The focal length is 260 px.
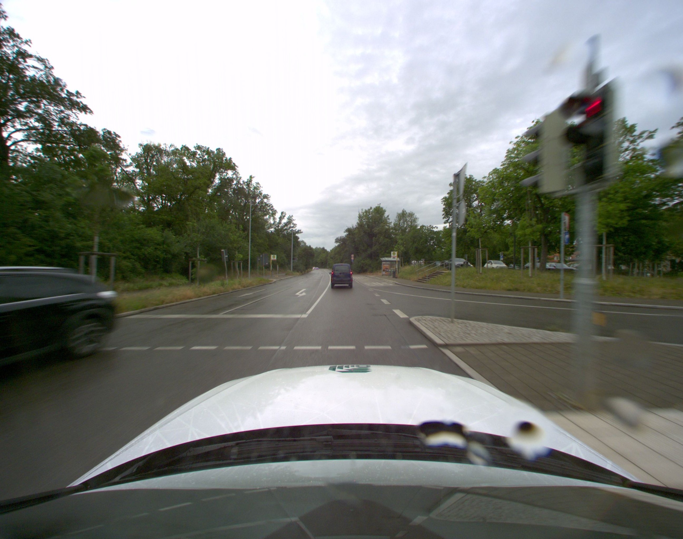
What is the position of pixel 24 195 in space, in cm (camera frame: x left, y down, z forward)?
(1711, -382, 1359)

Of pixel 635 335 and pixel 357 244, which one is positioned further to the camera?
pixel 357 244

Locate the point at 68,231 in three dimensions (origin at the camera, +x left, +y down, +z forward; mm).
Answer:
(15144, -1945, 13911)

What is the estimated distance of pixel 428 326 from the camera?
233 inches

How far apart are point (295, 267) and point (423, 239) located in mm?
33322

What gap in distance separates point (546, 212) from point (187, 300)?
23.7 meters

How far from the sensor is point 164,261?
22092 millimetres

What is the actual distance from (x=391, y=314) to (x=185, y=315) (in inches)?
268

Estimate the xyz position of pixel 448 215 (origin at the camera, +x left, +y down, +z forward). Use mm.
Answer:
(-11795, -6067, 29636)

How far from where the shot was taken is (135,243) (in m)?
18.4

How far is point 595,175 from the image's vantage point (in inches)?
97.7

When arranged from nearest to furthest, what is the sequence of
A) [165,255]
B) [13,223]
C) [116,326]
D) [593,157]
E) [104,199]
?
[593,157] < [116,326] < [104,199] < [13,223] < [165,255]

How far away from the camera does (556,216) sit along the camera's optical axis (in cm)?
1834

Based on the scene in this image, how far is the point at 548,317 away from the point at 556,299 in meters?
4.65

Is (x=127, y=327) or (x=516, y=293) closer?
(x=127, y=327)

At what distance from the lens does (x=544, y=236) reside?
18861 millimetres

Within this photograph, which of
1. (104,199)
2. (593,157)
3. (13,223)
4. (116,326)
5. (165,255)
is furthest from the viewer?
(165,255)

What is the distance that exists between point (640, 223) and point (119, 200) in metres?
38.0

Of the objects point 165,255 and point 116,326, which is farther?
point 165,255

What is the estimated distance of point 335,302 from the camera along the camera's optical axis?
11028mm

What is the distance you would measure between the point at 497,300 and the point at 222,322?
10.6 metres

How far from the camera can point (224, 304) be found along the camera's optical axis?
10.8 m

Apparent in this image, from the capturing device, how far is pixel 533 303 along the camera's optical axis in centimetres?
1016
